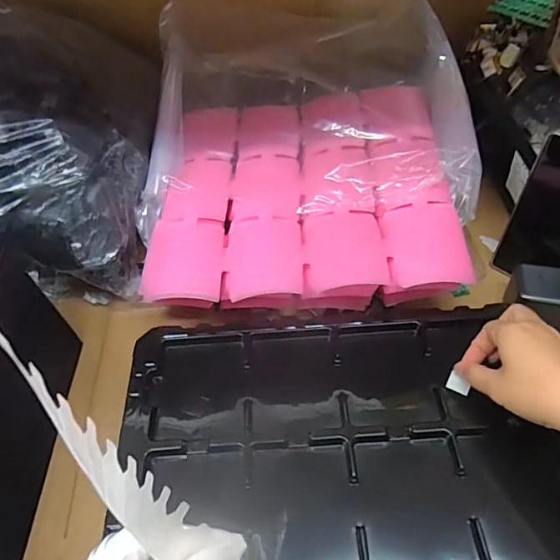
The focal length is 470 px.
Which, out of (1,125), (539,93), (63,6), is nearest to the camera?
(1,125)

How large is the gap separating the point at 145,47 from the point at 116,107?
1.019 feet

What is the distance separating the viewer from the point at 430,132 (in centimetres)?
55.2

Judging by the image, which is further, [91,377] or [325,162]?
[325,162]

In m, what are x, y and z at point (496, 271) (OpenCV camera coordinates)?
(0.251, -0.010, 0.539)

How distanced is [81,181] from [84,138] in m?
0.045

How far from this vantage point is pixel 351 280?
1.460 ft

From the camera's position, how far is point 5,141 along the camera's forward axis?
18.23 inches

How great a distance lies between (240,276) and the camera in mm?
464

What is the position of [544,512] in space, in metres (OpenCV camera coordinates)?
(0.209, 0.184, 0.362)

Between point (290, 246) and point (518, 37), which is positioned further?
point (518, 37)

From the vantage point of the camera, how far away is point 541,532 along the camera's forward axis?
0.361 meters

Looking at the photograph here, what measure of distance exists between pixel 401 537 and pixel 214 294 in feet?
1.215

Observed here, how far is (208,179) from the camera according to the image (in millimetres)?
534

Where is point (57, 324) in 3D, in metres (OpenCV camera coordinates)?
(-0.243, 0.048, 0.513)

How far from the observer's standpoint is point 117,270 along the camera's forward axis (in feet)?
1.672

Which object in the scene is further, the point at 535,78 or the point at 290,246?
the point at 535,78

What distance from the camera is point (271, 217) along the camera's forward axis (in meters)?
0.502

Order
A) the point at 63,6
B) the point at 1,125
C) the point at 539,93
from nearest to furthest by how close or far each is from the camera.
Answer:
1. the point at 1,125
2. the point at 539,93
3. the point at 63,6

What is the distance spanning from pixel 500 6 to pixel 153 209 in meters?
0.487

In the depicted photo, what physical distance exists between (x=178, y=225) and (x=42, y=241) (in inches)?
5.55

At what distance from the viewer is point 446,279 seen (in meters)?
0.430

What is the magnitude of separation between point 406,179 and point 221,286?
0.735ft
